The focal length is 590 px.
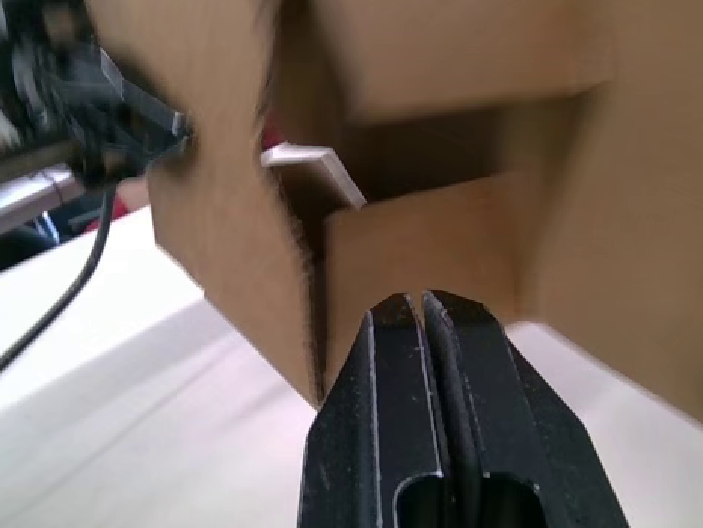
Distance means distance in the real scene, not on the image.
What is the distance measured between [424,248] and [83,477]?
28.4cm

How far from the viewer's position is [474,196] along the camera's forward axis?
12.9 centimetres

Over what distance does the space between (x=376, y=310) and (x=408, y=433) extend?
1.02 inches

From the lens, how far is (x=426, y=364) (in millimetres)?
72

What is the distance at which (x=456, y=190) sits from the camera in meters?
0.128

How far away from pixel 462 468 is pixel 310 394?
67mm

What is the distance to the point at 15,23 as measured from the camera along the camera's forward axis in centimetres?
17.6

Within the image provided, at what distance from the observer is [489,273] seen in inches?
5.23

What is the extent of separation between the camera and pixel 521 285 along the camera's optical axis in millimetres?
135

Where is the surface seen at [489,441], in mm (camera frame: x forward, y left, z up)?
(60, -14, -18)

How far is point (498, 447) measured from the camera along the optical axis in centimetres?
6.0

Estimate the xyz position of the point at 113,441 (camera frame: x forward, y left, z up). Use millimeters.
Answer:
(342, 137, -103)

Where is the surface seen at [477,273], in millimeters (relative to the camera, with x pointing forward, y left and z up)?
(131, -28, -2)

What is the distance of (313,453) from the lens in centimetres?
6.6

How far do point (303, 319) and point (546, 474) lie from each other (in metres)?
0.065

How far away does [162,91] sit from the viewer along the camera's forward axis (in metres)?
0.144
